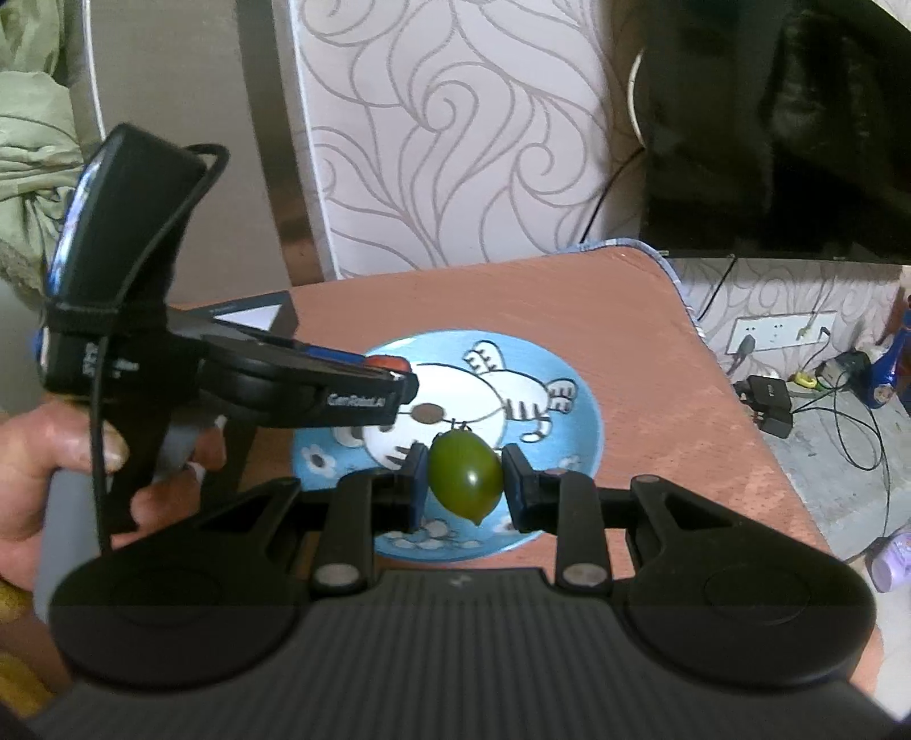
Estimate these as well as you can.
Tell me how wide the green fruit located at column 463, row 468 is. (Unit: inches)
1.2 inches.
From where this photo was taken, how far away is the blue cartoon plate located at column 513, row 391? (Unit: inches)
12.7 inches.
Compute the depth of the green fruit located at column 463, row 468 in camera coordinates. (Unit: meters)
0.133 meters.
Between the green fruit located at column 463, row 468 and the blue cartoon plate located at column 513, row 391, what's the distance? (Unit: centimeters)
19.4 centimeters.
